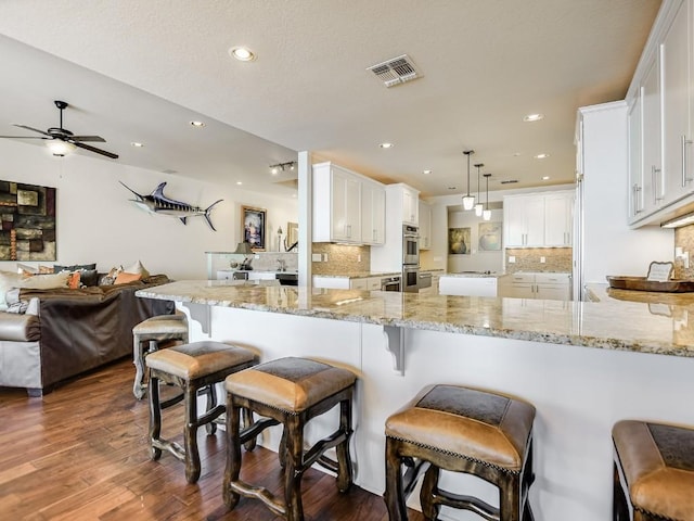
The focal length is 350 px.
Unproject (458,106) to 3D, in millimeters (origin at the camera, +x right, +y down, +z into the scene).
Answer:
(966, -1333, 3043)

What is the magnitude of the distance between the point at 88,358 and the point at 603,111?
197 inches

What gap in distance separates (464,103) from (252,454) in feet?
10.0

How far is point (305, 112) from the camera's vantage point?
3.13 metres

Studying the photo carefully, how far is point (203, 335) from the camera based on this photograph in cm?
235

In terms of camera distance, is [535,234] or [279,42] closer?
[279,42]

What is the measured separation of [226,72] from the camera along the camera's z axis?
2453 millimetres

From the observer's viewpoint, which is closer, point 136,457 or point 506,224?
point 136,457

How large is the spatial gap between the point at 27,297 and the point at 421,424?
3.60 meters

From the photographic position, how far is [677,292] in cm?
207

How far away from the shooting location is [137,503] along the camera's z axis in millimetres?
1655

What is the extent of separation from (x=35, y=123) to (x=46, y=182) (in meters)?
1.31

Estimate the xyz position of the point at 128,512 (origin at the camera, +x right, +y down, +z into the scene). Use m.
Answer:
(-0.99, 1.15, 1.59)

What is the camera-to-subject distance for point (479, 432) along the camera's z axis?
3.30ft

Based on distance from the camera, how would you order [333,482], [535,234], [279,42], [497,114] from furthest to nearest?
[535,234] → [497,114] → [279,42] → [333,482]

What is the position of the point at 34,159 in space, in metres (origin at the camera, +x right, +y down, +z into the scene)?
(-4.45, -1.44, 4.98)

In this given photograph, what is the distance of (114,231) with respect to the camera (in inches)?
230

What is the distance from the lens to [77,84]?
3133 millimetres

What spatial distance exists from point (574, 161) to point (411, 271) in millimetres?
2821

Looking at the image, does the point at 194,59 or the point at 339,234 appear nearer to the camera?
the point at 194,59

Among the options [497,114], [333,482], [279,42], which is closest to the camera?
[333,482]

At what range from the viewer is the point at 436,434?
1.04m

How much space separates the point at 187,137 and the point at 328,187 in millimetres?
1986
